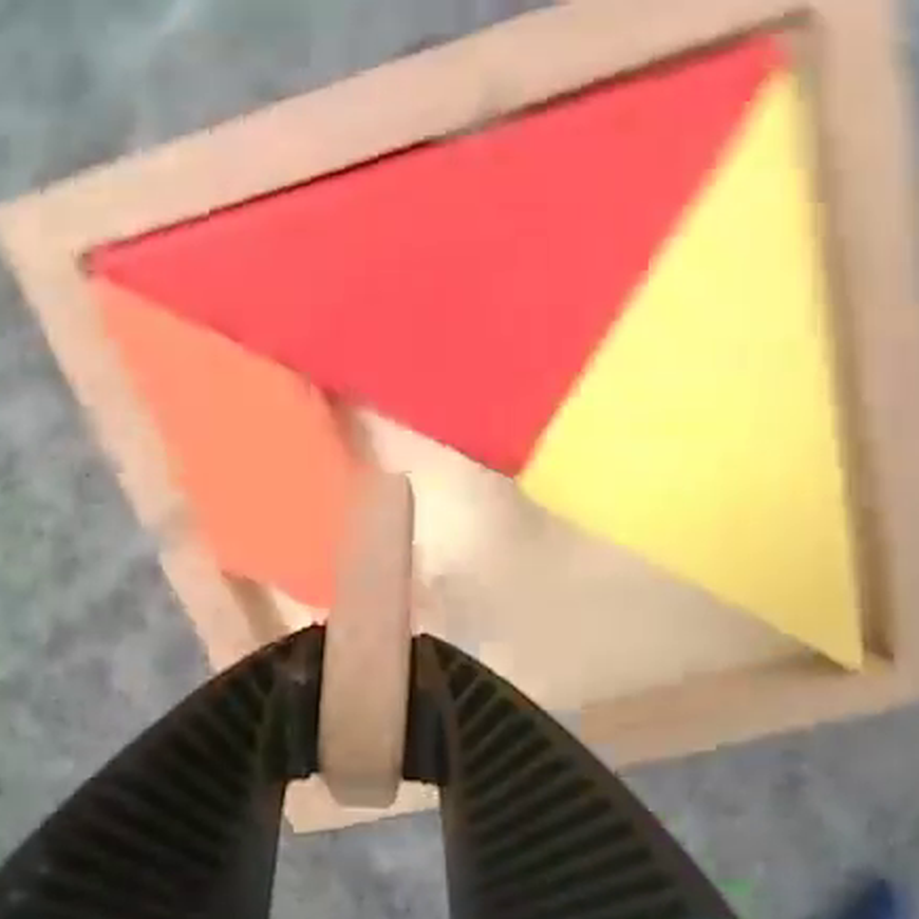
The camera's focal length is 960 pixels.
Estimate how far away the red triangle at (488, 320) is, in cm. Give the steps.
Physical size ≈ 4.7 cm
Edge pixels: (431, 146), (530, 448)
Apparent size = √((530 - 431)² + (448 - 146)²) = 318 px
Distance from the camera = focal length · physical size / apparent size = 960 · 4.7 / 318 = 14.2 cm
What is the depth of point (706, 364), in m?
0.15
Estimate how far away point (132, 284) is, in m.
0.14
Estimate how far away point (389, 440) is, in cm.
15.8
